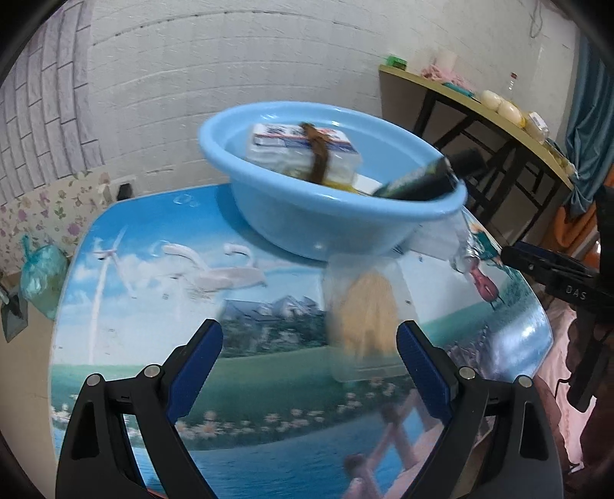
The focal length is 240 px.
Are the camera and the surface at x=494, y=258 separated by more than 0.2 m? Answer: yep
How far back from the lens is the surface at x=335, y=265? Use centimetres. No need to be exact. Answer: It's roughly 19 cm from the lens.
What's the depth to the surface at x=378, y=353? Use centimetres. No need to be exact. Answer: Around 15 cm.
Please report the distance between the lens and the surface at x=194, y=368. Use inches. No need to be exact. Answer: 3 in.
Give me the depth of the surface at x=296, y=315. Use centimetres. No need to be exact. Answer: 17 cm or so.
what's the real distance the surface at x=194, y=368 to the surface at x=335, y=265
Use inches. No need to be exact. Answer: The distance is about 5 in.
